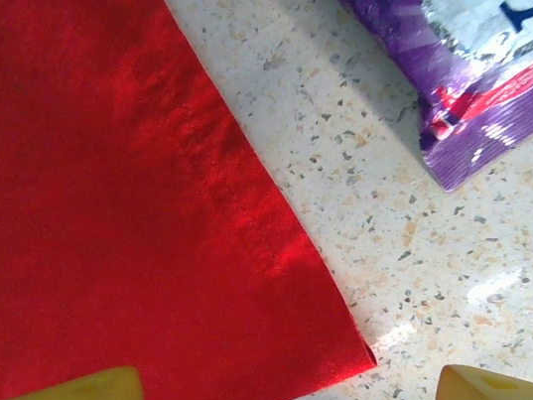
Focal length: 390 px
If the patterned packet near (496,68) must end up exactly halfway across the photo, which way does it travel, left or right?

left

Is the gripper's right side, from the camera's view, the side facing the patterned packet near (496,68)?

yes

